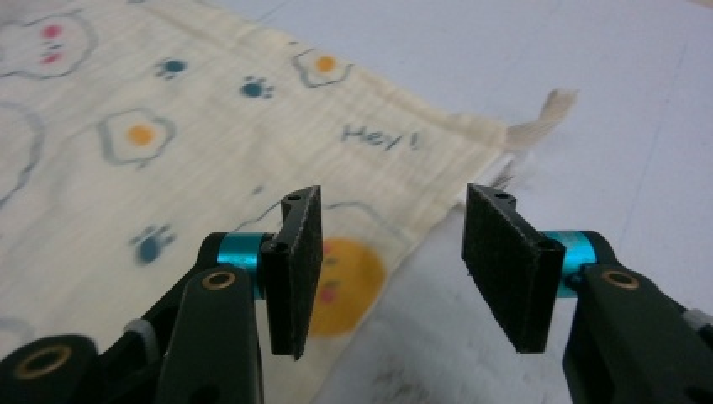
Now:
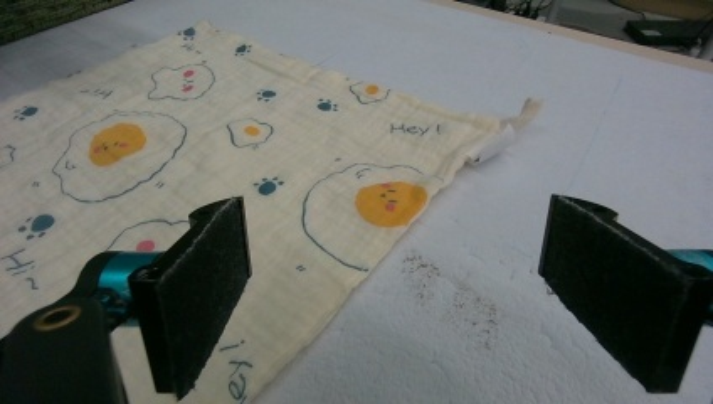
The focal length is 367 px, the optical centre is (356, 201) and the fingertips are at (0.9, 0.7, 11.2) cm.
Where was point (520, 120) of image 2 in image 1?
[539, 127]
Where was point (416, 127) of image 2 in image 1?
[381, 135]
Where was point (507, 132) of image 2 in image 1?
[517, 149]
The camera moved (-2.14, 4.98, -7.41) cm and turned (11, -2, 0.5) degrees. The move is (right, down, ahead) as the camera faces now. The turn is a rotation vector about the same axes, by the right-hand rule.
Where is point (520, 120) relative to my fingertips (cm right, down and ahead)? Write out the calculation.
In image 1: (539, 127)
Lens distortion: small
With the camera's turn undone = (539, 127) rotated by (-11, 2, -0.5) degrees = (551, 196)
Shift in y = 196 - 120 = 76 px
Pixels from centre = 196 - 201 = -5 px
Depth = (focal length · move down - pixels from centre · move ahead) / shift = (367 · 4.98 - (-5) · (-7.41)) / 76 = (1827.66 - 37.05) / 76 = 1790.61 / 76 = 23.6 cm
Right of the camera = (x - centre x) · depth / focal length = (520 - 356) · 23.6 / 367 = 10.5 cm
Down from the camera = (y - centre y) · depth / focal length = (120 - 201) · 23.6 / 367 = -5.2 cm
Offset = (right, down, depth) - fingertips = (10.5, -5.2, 23.6) - (0.9, 0.7, 11.2) = (9.6, -5.9, 12.4) cm
Between the fingers? no
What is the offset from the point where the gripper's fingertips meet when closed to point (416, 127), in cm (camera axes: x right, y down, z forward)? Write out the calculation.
In image 1: (381, 135)
Lens distortion: small
With the camera's turn undone = (381, 135) rotated by (-11, 2, -0.5) degrees = (393, 206)
Shift in y = 206 - 127 = 79 px
Pixels from centre = 206 - 201 = 5 px
Depth = (focal length · move down - pixels from centre · move ahead) / shift = (367 · 4.98 - 5 · (-7.41)) / 79 = (1827.66 - (-37.05)) / 79 = 1864.71 / 79 = 23.6 cm
Right of the camera = (x - centre x) · depth / focal length = (416 - 356) · 23.6 / 367 = 3.9 cm
Down from the camera = (y - centre y) · depth / focal length = (127 - 201) · 23.6 / 367 = -4.8 cm
Offset = (right, down, depth) - fingertips = (3.9, -4.8, 23.6) - (0.9, 0.7, 11.2) = (3.0, -5.5, 12.4) cm
Between the fingers? no
